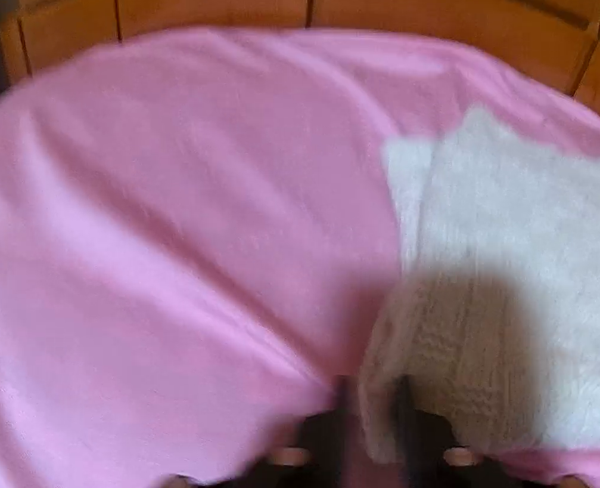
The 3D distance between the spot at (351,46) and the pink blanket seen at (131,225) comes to 35 cm.
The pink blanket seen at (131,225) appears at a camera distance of 19 cm.
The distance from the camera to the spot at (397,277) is 17 cm.
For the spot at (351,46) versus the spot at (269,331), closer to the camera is the spot at (269,331).
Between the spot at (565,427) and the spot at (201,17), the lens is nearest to the spot at (565,427).
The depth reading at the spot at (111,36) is 55 cm.
